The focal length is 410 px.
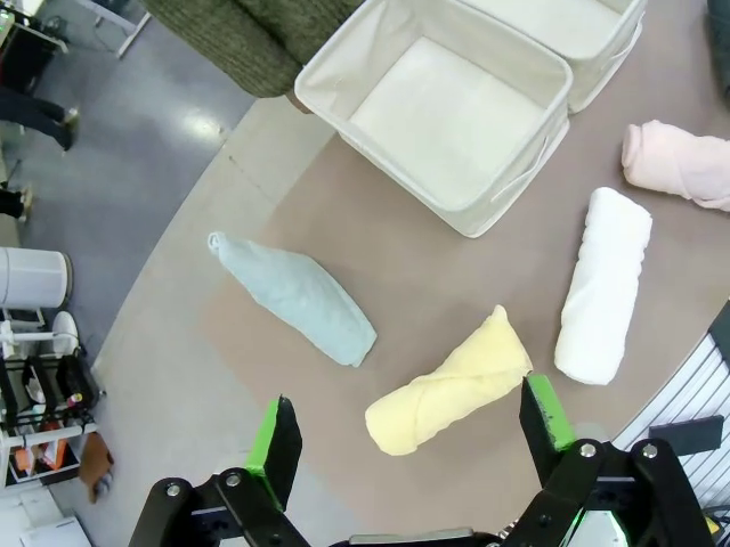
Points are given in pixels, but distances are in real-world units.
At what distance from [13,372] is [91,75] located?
7.594 ft

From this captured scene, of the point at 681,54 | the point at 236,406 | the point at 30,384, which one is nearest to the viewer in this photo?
the point at 681,54

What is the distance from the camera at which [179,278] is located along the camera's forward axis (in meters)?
1.891

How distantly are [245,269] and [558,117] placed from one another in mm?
403

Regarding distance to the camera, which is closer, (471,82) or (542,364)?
(542,364)

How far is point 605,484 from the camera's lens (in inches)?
3.15

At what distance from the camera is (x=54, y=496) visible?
2.539m

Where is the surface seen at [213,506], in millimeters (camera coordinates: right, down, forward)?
(-38, 58, 89)

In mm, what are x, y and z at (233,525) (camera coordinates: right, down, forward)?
(-33, 64, 90)

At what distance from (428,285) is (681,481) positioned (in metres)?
0.487

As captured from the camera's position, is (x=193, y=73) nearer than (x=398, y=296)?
No

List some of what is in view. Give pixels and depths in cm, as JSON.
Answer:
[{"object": "yellow roll", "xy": [447, 385], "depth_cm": 45.9}, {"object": "light blue towel", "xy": [297, 299], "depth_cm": 50.2}]

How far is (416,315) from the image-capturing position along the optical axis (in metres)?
0.556

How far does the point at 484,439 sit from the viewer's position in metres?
0.511

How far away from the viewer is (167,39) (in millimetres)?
2158

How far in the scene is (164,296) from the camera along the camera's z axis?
6.346ft

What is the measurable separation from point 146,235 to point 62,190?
131.6 cm

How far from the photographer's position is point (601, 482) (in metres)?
0.080
